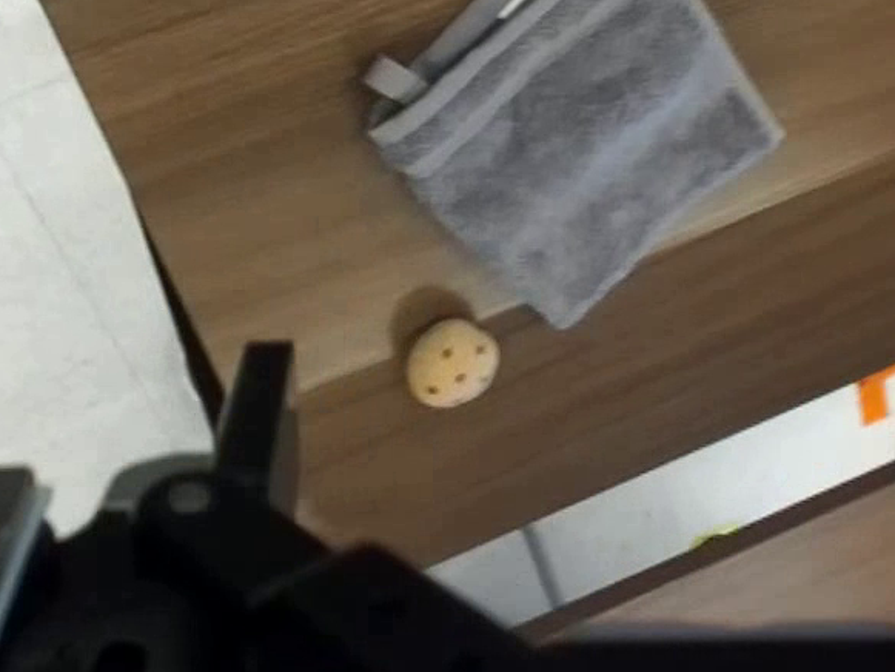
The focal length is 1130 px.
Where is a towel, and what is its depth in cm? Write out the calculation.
Position in the image: (586, 124)
Edge pixels: (438, 223), (703, 2)
Span in the image = √((703 - 438)² + (223 - 2)²) = 345 px
True span ≈ 17.5 cm
Distance from the camera = focal length · true span / span in the image = 1130 · 17.5 / 345 = 57.3 cm
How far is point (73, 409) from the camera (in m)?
1.360
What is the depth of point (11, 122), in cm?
118.5
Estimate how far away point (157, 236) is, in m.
0.580
